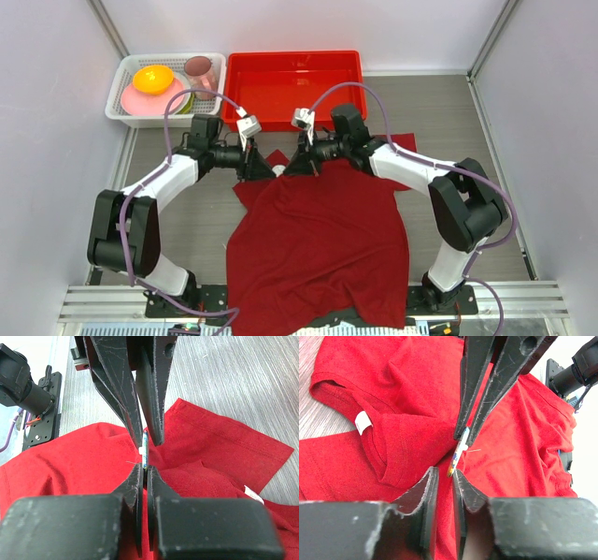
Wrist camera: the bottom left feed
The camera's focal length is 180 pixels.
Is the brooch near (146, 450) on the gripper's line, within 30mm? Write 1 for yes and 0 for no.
1
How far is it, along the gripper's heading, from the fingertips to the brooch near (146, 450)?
0.8cm
